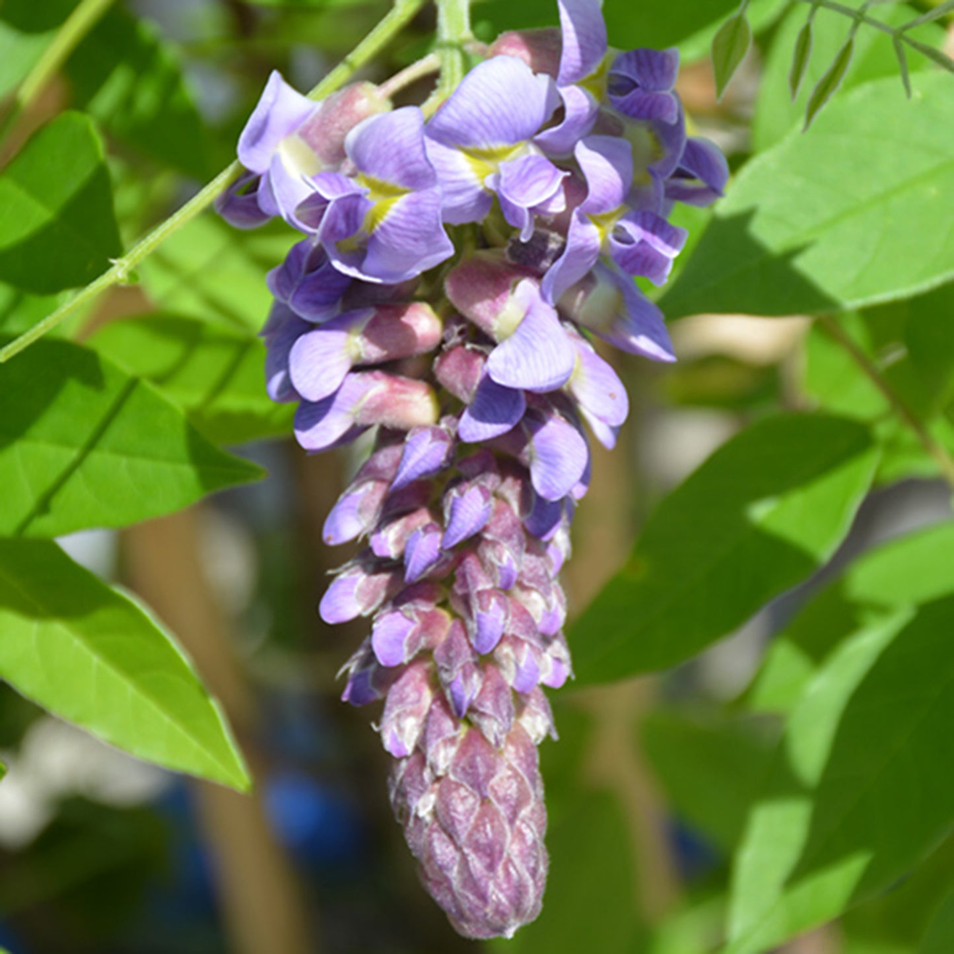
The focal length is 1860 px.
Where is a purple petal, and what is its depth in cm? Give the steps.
Location: (495, 106)
Endpoints: (428, 134), (552, 83)
Size in pixels = sqrt((552 - 428)^2 + (134 - 83)^2) = 134 px
True size ≈ 1.7 cm
Depth = focal length * true size / size in pixels = 1860 * 1.7 / 134 = 23.6 cm
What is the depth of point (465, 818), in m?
0.253
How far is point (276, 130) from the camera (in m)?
0.244
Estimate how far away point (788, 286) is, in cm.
26.7
